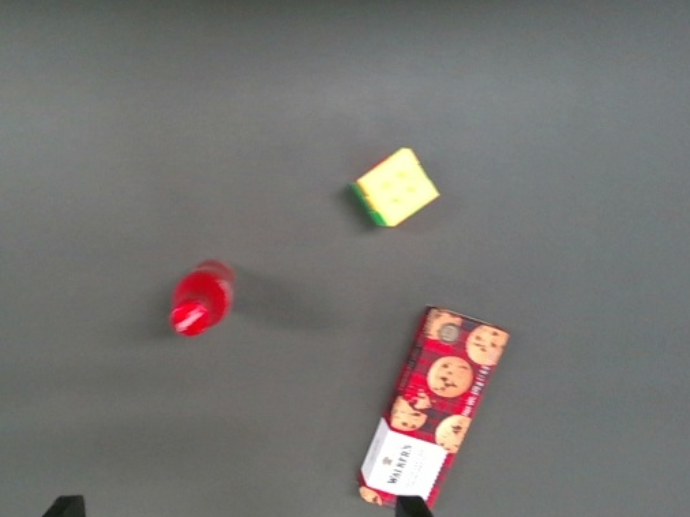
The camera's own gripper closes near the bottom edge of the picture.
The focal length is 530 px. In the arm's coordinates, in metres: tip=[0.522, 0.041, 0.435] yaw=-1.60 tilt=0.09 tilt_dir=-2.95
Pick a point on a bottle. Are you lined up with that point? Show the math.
Bottle: at (205, 291)
Going straight down, the gripper lands at: (252, 286)
Offset right in the picture: about -0.040 m
Offset up in the picture: about 0.015 m
Picture right, in the arm's axes = (cos(yaw), sin(yaw)) = (cos(-1.60), sin(-1.60)) = (-0.029, -1.000)
Picture up, in the arm's axes = (-sin(yaw), cos(yaw)) = (1.000, -0.029)
Move = offset right * picture right + offset up * picture up = -0.040 * (-0.029, -1.000) + 0.015 * (1.000, -0.029) = (0.016, 0.040) m
New position = tip + move = (0.522, 0.041) + (0.016, 0.040) = (0.538, 0.081) m
Distance to move = sqrt(0.016^2 + 0.040^2) = 0.043 m
Lined up (within 0.02 m)? 0.043 >= 0.02, so no
